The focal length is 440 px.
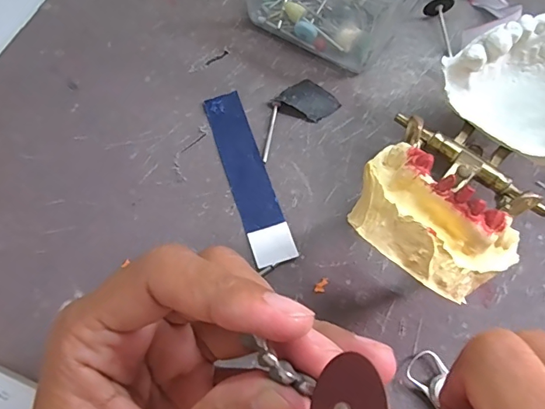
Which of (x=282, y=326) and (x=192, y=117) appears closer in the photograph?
(x=282, y=326)

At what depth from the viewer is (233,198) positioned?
8.92 inches

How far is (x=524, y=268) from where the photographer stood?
21.7cm

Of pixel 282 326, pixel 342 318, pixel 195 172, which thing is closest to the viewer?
pixel 282 326

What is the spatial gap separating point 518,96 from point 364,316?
129mm

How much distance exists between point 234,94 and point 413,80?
10.6 centimetres

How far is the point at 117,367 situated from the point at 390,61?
222 mm

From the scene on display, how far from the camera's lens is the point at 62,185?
22.7cm

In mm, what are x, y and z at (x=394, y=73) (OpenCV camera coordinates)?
(73, -79, 260)

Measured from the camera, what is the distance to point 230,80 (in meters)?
0.255

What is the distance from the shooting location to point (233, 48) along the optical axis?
0.266 m

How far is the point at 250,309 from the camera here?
107mm

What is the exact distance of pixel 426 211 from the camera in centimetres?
14.9

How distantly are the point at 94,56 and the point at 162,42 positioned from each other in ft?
0.140

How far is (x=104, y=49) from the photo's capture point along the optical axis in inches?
10.36

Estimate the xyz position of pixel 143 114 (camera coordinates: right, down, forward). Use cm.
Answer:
(-7.4, -5.2, 24.5)

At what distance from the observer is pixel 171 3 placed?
280 mm

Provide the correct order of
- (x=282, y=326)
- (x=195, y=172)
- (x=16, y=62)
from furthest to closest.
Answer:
(x=16, y=62) > (x=195, y=172) > (x=282, y=326)

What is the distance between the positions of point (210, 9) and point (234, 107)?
8.1 cm

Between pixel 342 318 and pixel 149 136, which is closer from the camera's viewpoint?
pixel 342 318

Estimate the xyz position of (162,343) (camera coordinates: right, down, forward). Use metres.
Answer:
(-0.038, 0.047, 0.149)

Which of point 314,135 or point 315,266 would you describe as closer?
point 315,266
